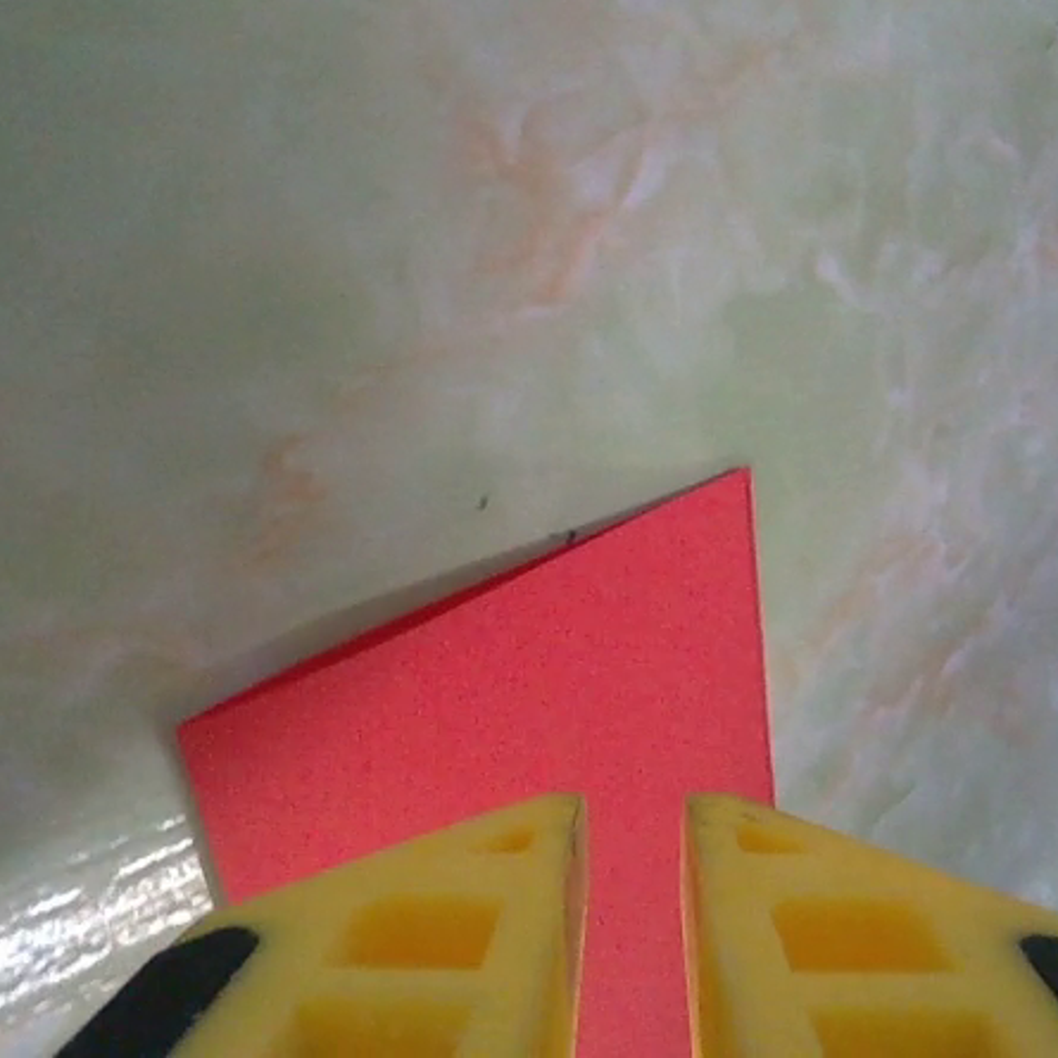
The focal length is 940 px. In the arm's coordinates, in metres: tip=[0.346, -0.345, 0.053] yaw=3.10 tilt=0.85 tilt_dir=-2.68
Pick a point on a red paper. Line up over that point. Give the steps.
Red paper: pixel (555, 704)
Going straight down, the gripper lands at: (425, 681)
Error right in the picture ≈ 0.022 m
Error up in the picture ≈ -0.009 m
Picture right, in the arm's axes = (cos(yaw), sin(yaw)) = (cos(3.10), sin(3.10)) = (-0.999, 0.042)
Picture up, in the arm's axes = (-sin(yaw), cos(yaw)) = (-0.042, -0.999)
Move = error right × picture right + error up × picture up = 0.022 × (-0.999, 0.042) + (-0.009) × (-0.042, -0.999) = (-0.022, 0.010) m
Target = tip + move = (0.346, -0.345) + (-0.022, 0.010) = (0.324, -0.335) m
Distance to move = √((-0.022)² + 0.010²) = 0.024 m
Lined up before the move (within 0.02 m)? 0.024 ≥ 0.02, so no
